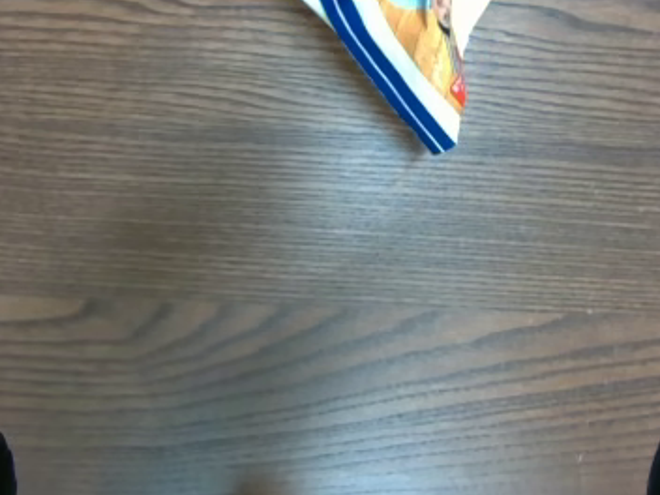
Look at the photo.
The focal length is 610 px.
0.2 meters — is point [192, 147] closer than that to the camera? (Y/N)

N

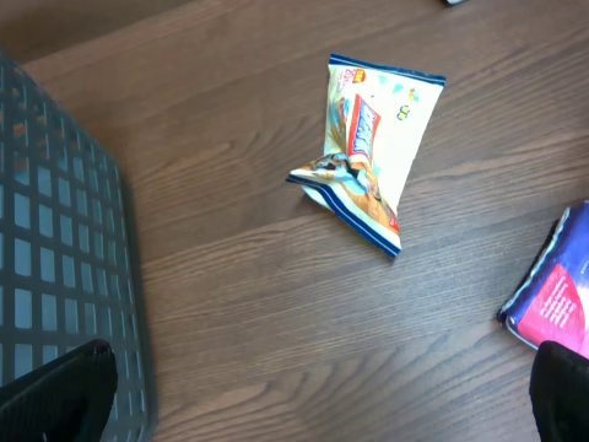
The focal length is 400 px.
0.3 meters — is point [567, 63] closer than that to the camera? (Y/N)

N

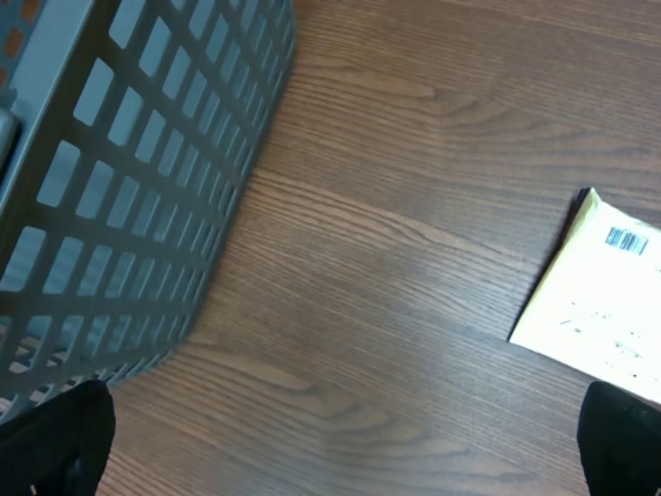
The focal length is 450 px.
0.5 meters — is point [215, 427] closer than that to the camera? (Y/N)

Y

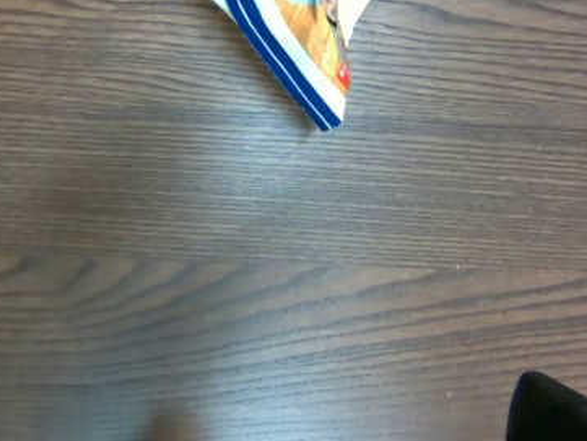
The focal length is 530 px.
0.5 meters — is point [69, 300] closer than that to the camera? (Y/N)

Y

